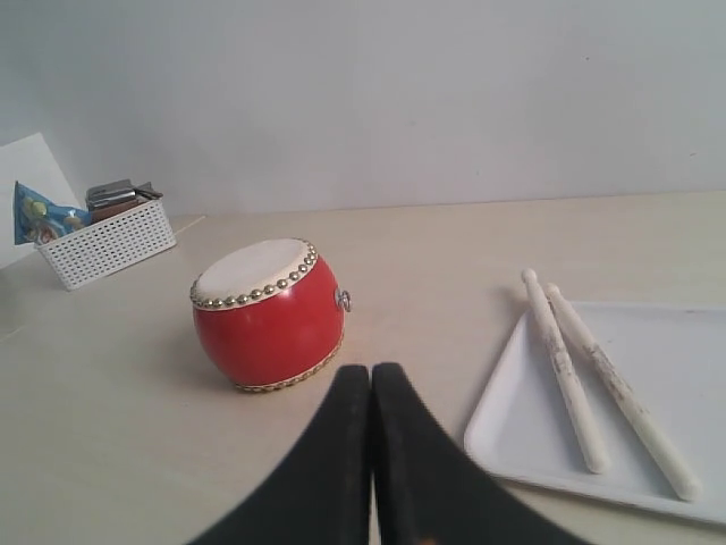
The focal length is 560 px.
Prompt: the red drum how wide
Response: approximately 5.3 inches

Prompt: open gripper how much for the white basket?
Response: approximately 3.6 inches

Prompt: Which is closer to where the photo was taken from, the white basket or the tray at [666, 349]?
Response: the tray

